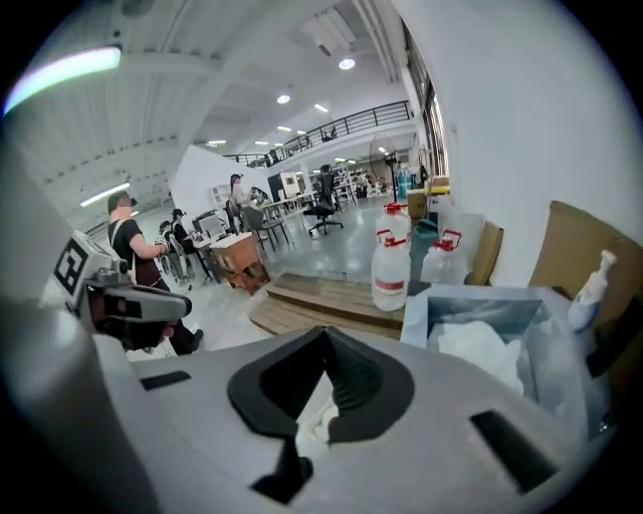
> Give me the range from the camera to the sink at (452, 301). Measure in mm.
296 millimeters, roughly.
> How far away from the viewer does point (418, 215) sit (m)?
Estimated at 2.210 meters.
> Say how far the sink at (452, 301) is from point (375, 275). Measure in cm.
Estimated: 73.2 centimeters.
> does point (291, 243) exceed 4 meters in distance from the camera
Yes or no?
no
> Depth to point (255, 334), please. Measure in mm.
Roughly 1335 millimeters.
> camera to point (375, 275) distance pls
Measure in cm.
I'd say 102.5 centimeters.
